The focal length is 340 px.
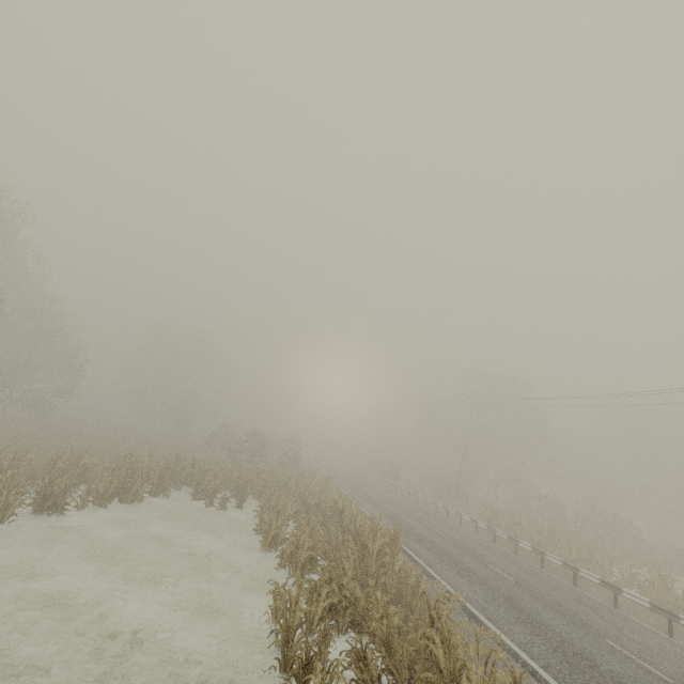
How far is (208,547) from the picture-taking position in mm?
14406

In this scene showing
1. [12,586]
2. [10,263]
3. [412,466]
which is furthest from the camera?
[412,466]

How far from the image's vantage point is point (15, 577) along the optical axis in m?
9.63

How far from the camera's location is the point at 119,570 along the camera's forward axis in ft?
36.6

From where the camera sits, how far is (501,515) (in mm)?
23156

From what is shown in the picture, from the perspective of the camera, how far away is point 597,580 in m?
14.8

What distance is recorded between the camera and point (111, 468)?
1675cm

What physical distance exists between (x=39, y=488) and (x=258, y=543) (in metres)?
8.85

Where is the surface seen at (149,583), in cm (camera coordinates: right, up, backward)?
(-604, -755, -1071)

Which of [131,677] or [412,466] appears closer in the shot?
[131,677]

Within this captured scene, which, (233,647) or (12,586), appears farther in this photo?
(12,586)

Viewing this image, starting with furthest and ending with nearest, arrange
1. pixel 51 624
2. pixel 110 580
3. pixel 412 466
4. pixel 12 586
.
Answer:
pixel 412 466
pixel 110 580
pixel 12 586
pixel 51 624

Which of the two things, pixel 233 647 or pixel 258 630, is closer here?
pixel 233 647

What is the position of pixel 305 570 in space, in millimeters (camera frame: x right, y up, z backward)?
(-1206, -7464, -11188)

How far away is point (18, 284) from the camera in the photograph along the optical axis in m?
28.8

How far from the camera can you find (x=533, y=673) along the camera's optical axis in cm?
823
